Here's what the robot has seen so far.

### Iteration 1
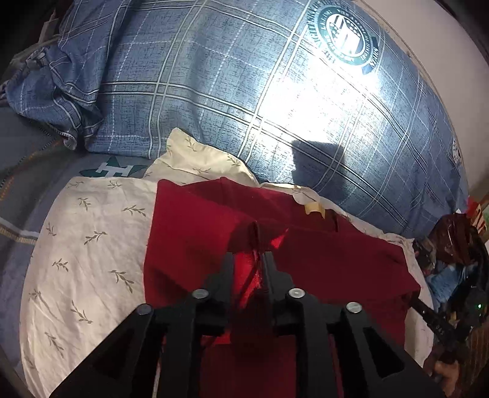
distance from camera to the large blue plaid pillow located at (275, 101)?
Approximately 249 mm.

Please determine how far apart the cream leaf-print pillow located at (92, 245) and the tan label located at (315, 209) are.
Approximately 301 mm.

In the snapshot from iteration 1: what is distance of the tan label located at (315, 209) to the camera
Approximately 285 mm.


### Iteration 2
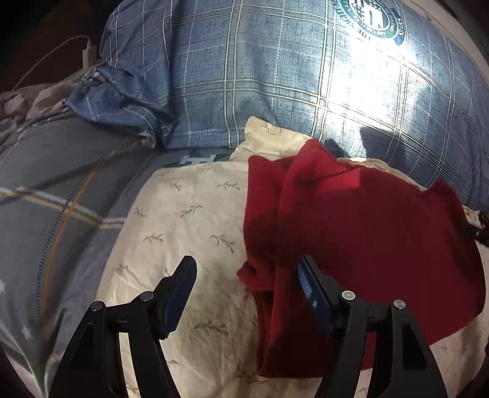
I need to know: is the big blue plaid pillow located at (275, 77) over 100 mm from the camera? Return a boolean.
True

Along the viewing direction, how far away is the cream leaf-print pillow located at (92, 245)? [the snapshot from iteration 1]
Approximately 134 mm.

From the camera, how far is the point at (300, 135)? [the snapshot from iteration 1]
Approximately 280 mm.


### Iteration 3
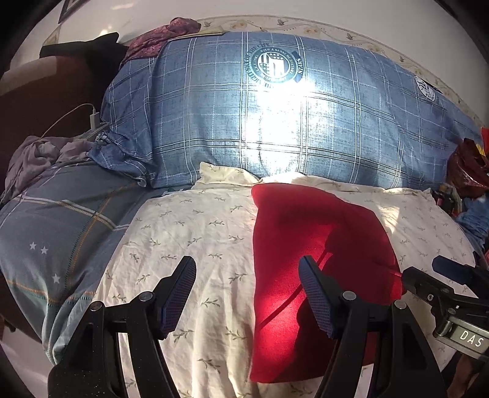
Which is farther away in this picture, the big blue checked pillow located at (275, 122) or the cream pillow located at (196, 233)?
The big blue checked pillow.

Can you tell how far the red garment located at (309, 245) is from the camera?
Approximately 212 mm.

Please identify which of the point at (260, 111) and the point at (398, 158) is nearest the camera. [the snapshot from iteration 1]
The point at (260, 111).

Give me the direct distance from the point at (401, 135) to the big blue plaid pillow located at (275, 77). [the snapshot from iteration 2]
Approximately 238 mm.

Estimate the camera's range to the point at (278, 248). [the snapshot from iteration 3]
Approximately 215 mm.

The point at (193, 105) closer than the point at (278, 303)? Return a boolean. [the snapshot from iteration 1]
False

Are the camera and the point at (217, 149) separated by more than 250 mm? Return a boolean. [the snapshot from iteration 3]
True

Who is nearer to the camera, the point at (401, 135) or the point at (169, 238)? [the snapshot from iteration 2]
The point at (169, 238).

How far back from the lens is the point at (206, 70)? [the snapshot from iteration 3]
Approximately 408 mm.

